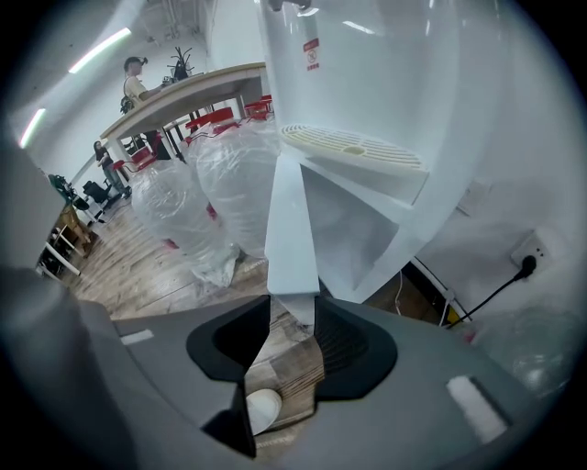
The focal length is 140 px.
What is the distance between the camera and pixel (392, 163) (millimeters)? 86 millimeters
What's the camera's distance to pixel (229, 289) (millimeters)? 472 millimeters
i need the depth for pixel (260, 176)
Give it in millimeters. 325 millimeters
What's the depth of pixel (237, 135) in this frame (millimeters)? 272 millimeters
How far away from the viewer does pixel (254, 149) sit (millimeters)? 287 millimeters
